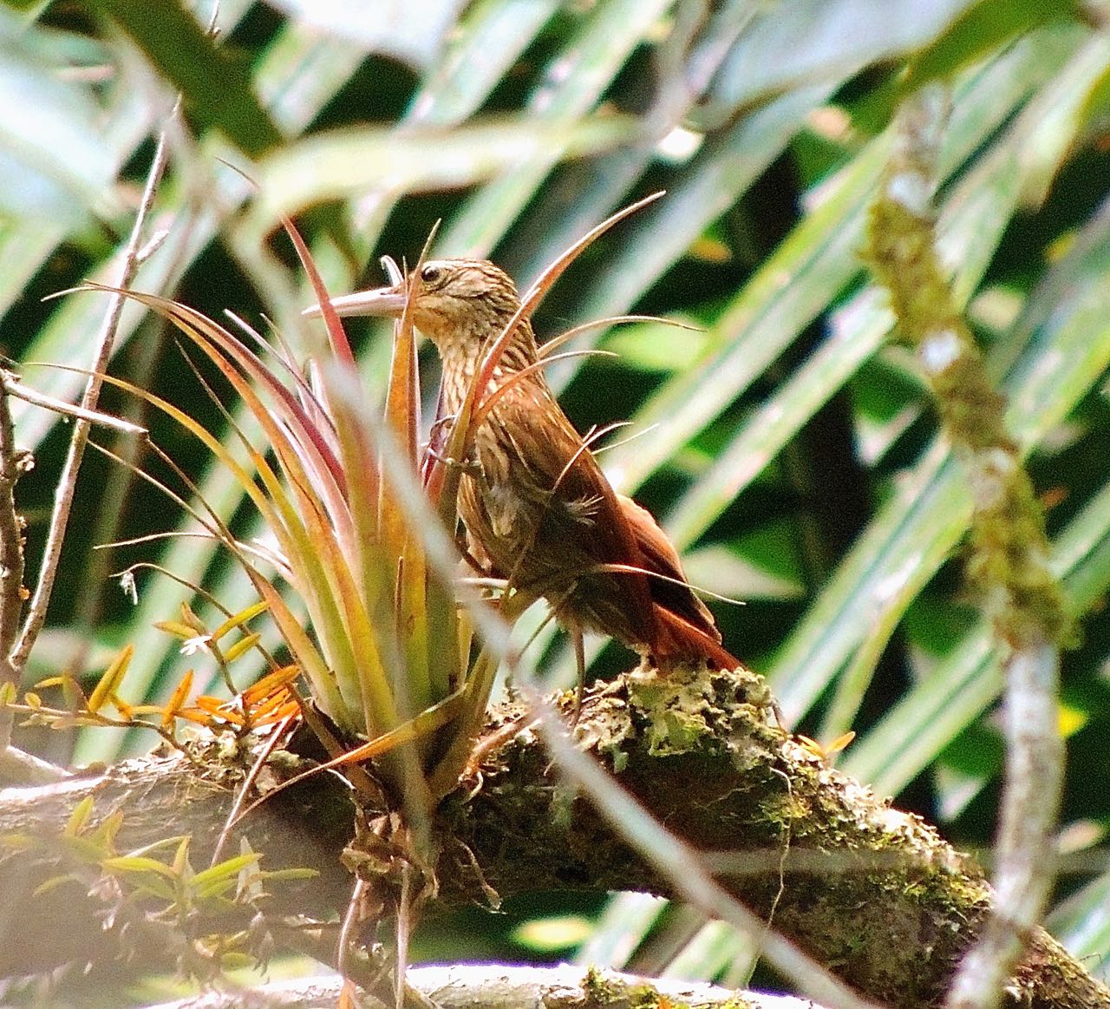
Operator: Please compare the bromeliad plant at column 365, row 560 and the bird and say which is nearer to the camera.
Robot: bromeliad plant
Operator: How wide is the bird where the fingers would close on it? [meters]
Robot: 0.054
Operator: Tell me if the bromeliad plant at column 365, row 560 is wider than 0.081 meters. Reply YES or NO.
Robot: YES
